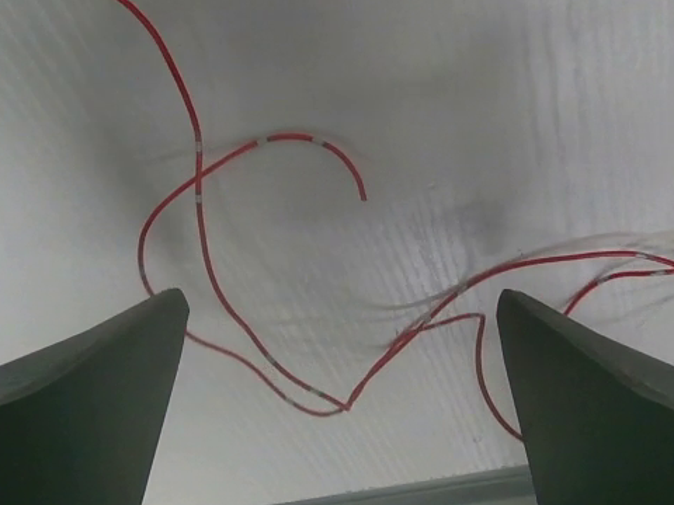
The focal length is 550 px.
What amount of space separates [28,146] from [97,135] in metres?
0.019

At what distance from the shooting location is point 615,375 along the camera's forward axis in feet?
0.284

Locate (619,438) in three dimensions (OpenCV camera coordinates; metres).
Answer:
(0.044, 0.029, 0.084)

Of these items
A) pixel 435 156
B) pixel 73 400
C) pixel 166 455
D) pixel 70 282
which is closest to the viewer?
pixel 73 400

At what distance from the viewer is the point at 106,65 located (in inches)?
5.05

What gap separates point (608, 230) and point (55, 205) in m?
0.154

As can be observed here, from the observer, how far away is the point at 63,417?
86 mm

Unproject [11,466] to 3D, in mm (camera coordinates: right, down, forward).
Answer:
(-43, 29, 73)

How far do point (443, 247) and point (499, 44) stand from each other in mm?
58

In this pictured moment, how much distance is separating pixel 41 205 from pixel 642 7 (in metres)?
0.159

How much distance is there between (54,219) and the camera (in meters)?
0.156

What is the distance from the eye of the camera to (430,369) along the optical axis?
0.615 ft

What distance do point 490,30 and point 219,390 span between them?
148 millimetres

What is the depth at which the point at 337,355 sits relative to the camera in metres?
0.185

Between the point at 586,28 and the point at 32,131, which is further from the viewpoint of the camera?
the point at 32,131

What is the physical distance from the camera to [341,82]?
0.128 metres

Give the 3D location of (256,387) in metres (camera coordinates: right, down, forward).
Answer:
(-0.029, 0.048, 0.197)

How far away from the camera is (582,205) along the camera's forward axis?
146 millimetres

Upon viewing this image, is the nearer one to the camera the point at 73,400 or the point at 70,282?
the point at 73,400

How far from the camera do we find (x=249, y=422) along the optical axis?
0.686ft

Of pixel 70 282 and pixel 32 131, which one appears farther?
pixel 70 282

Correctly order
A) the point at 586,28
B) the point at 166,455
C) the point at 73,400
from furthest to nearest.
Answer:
the point at 166,455
the point at 586,28
the point at 73,400

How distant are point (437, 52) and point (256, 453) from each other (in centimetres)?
17.0
